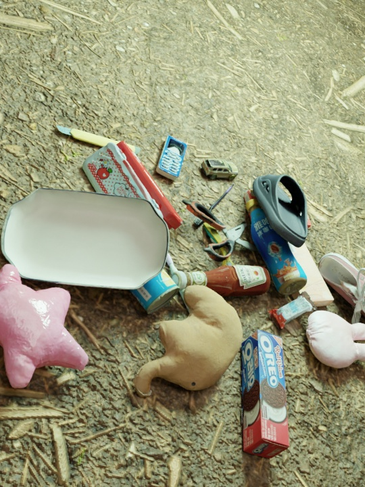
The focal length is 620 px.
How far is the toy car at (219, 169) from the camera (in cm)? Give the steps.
Opposite edges: (200, 168), (238, 170)
Actual span across the view: about 8.3 cm
Apparent span = sqrt((238 - 200)^2 + (170 - 168)^2) = 38 px
Distance = focal length * actual span / apparent span = 620 * 8.3 / 38 = 135.4 cm
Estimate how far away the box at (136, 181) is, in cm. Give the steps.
Opposite edges: (108, 143), (175, 228)
Actual span across the view: about 20.8 cm
Apparent span = sqrt((175 - 108)^2 + (228 - 143)^2) = 108 px
Distance = focal length * actual span / apparent span = 620 * 20.8 / 108 = 119.4 cm
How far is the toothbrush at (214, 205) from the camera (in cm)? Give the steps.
Opposite edges: (233, 187), (193, 228)
Actual span across the view: about 12.2 cm
Apparent span = sqrt((233 - 193)^2 + (228 - 187)^2) = 57 px
Distance = focal length * actual span / apparent span = 620 * 12.2 / 57 = 132.7 cm
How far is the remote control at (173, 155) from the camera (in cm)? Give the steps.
Opposite edges: (179, 140), (164, 177)
Actual span across the view: about 8.5 cm
Apparent span = sqrt((179 - 164)^2 + (177 - 140)^2) = 40 px
Distance = focal length * actual span / apparent span = 620 * 8.5 / 40 = 131.8 cm
